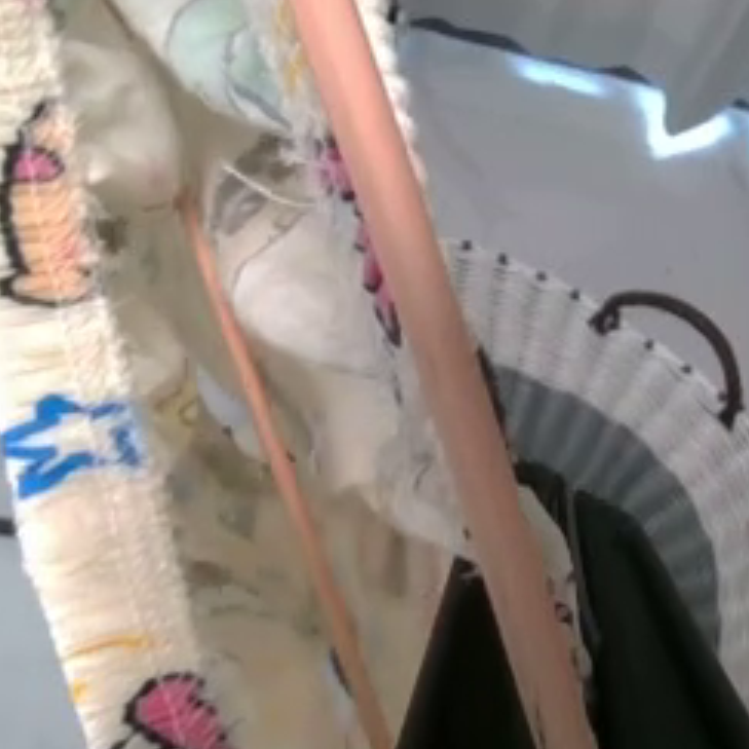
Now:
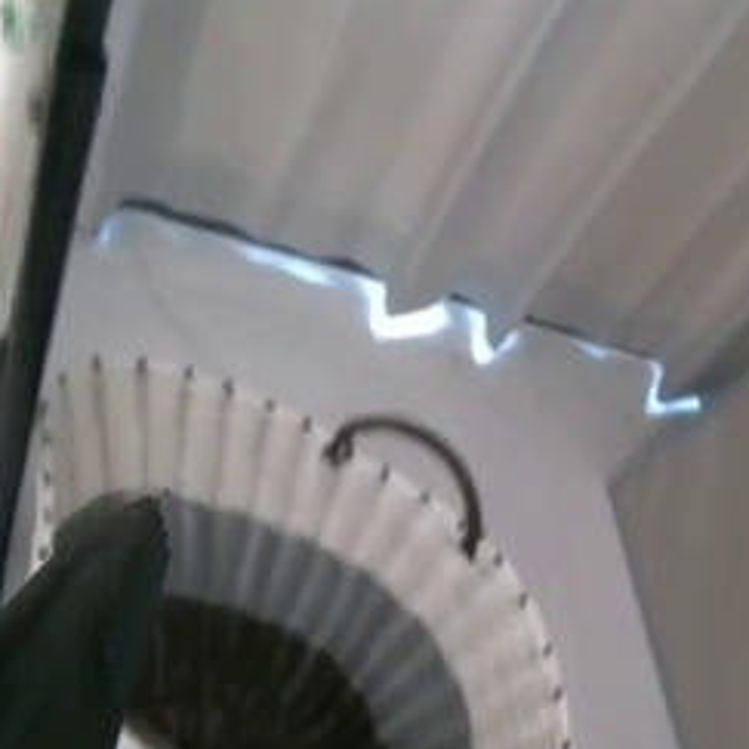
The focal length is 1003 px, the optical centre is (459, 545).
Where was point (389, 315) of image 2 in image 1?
[669, 133]
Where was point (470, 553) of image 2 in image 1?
[727, 423]
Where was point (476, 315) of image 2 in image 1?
out of view
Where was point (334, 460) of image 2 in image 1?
[600, 328]
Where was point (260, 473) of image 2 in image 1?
[530, 334]
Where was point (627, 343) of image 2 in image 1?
out of view
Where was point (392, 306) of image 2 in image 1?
[673, 123]
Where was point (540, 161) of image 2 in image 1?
out of view
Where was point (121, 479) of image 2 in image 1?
hidden
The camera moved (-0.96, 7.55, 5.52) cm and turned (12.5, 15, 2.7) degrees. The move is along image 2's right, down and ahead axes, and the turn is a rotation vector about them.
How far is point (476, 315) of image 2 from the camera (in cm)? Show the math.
In image 1: out of view, so can't triangulate
Depth by eye ~ 166.6 cm
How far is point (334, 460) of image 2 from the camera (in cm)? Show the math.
In image 1: (600, 328)
Lens distortion: small
Corrected for the turn = (600, 328) rotated by (-12.5, -15, -2.7) degrees = (330, 551)
Disparity in y = 551 - 460 = 91 px
Pixels from centre = 551 - 545 = 6 px
Depth = (focal length * move down - pixels from centre * move ahead) / disparity = (1003 * 7.55 - 6 * 5.52) / 91 = (7572.65 - 33.12) / 91 = 7539.53 / 91 = 82.9 cm
